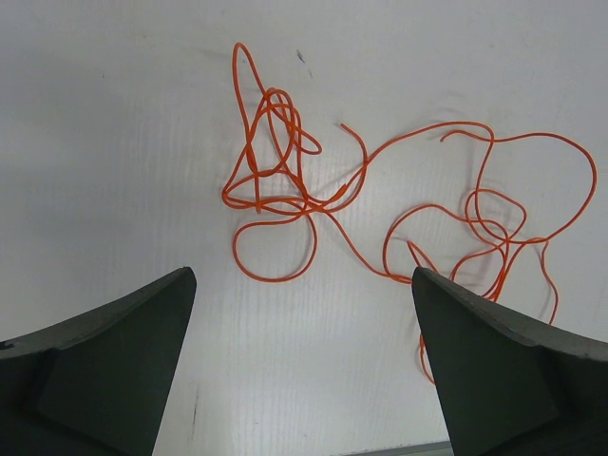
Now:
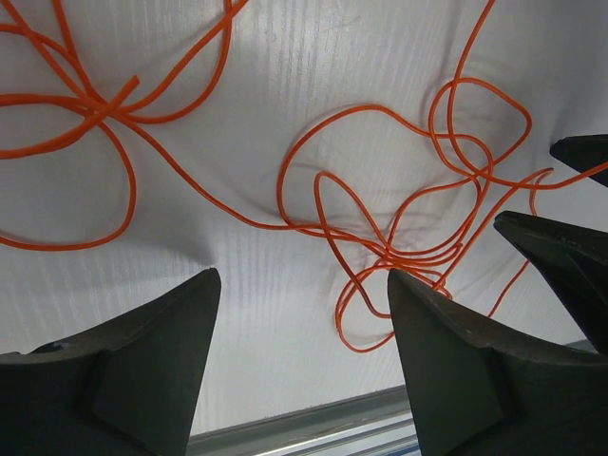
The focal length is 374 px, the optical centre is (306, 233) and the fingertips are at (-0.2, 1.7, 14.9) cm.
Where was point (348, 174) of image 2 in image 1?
[422, 245]
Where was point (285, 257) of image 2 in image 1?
[384, 298]
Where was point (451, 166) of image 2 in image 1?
[483, 240]
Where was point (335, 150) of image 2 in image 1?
[414, 230]
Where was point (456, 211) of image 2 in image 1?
[490, 272]
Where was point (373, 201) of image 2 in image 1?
[438, 263]
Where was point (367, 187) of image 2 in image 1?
[433, 254]
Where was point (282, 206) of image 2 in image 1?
[385, 261]
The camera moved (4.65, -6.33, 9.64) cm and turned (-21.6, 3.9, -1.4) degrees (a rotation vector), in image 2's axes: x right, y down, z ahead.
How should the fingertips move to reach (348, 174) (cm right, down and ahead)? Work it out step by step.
Same point in image 1: (422, 245)
Lens distortion: small
Corrected for the turn = (422, 245) rotated by (21.6, -3.9, 1.4) degrees = (402, 103)
Parallax in y = 103 - 174 = -71 px
Pixels from centre = 103 - 233 = -130 px
Depth = (focal length × move down - pixels from centre × move ahead) / parallax = (374 × (-6.33) - (-130) × 9.64) / (-71) = (-2367.42 - (-1253.2)) / (-71) = -1114.22 / (-71) = 15.7 cm
Right of the camera = (x - centre x) × depth / focal length = (348 - 306) × 15.7 / 374 = 1.8 cm
Down from the camera = (y - centre y) × depth / focal length = (174 - 233) × 15.7 / 374 = -2.5 cm
Offset = (right, down, depth) - fingertips = (1.8, -2.5, 15.7) - (-0.2, 1.7, 14.9) = (2.0, -4.2, 0.8) cm
Is that point where the fingertips would close? no
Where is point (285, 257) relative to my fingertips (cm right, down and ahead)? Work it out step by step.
Same point in image 1: (384, 298)
Lens distortion: small
Corrected for the turn = (384, 298) rotated by (21.6, -3.9, 1.4) degrees = (358, 157)
Parallax in y = 157 - 257 = -100 px
Pixels from centre = 157 - 233 = -76 px
Depth = (focal length × move down - pixels from centre × move ahead) / parallax = (374 × (-6.33) - (-76) × 9.64) / (-100) = (-2367.42 - (-732.64)) / (-100) = -1634.78 / (-100) = 16.3 cm
Right of the camera = (x - centre x) × depth / focal length = (285 - 306) × 16.3 / 374 = -0.9 cm
Down from the camera = (y - centre y) × depth / focal length = (257 - 233) × 16.3 / 374 = 1.0 cm
Offset = (right, down, depth) - fingertips = (-0.9, 1.0, 16.3) - (-0.2, 1.7, 14.9) = (-0.7, -0.7, 1.4) cm
Is that point where the fingertips would close? maybe
